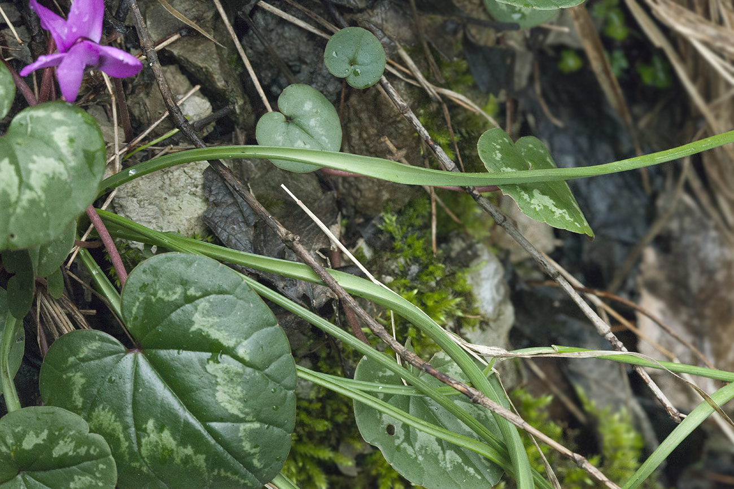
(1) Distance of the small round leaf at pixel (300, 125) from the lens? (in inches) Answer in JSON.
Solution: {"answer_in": 4.4}
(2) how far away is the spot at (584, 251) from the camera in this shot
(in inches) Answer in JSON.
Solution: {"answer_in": 7.5}
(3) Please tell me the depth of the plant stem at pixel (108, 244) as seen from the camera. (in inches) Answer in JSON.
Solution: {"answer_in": 3.8}
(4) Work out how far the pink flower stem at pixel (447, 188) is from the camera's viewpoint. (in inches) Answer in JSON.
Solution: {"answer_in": 5.2}
